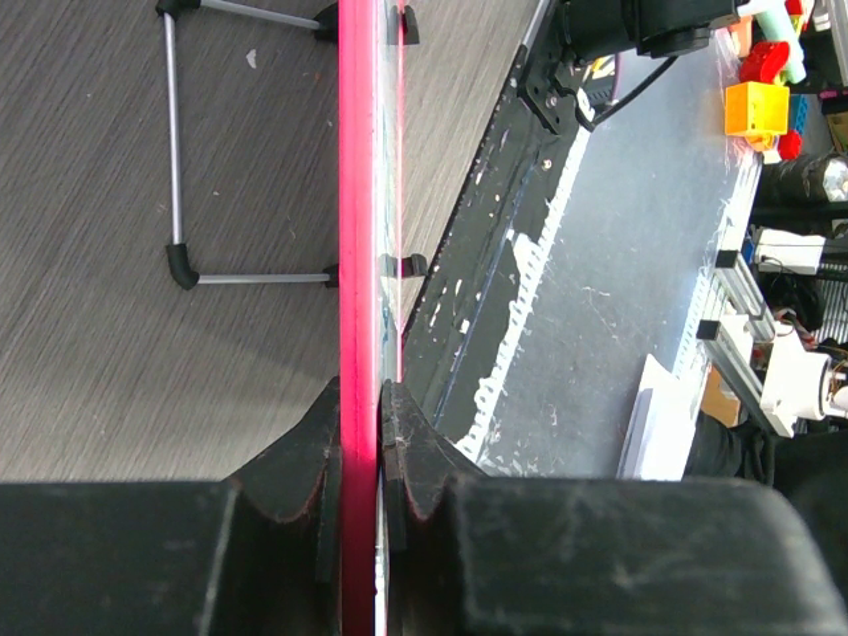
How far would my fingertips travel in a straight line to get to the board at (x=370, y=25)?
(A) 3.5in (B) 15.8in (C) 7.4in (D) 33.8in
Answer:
(A) 3.5in
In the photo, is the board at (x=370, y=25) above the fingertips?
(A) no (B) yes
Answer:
(B) yes
